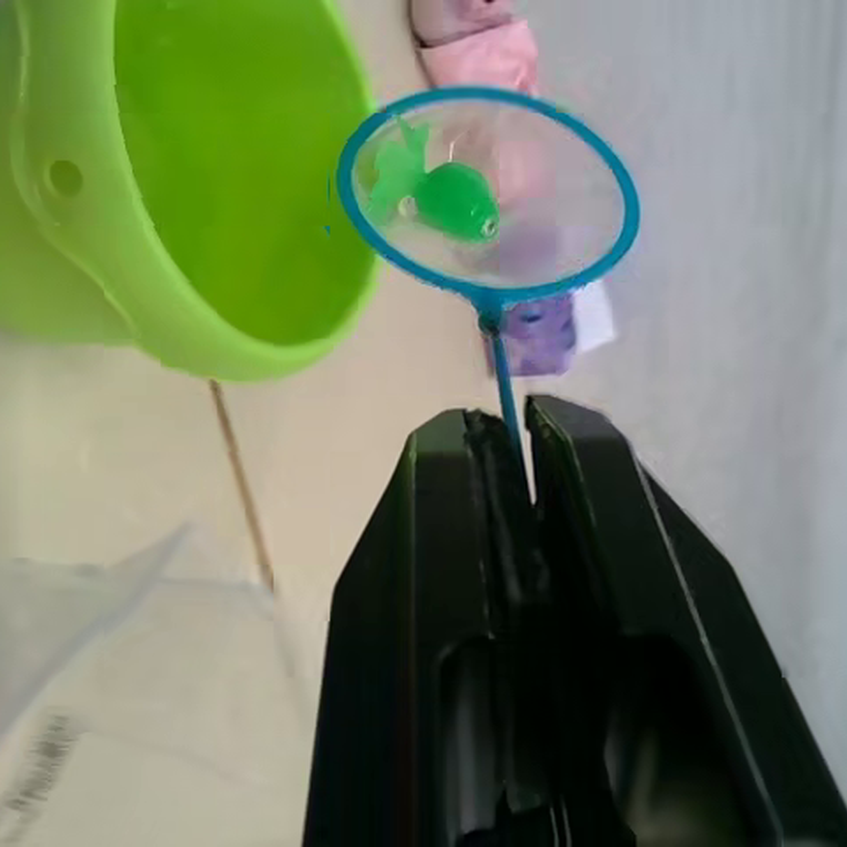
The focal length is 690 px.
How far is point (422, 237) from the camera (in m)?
0.165
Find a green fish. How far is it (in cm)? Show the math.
Position in the image: (449, 198)
Endpoints: (376, 166), (491, 192)
Apparent span = √((491 - 376)² + (192 - 166)²) = 118 px
True span ≈ 2.9 cm
Depth = focal length × true span / apparent span = 690 × 2.9 / 118 = 17.0 cm
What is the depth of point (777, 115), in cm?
49.3
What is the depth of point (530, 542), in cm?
6.8
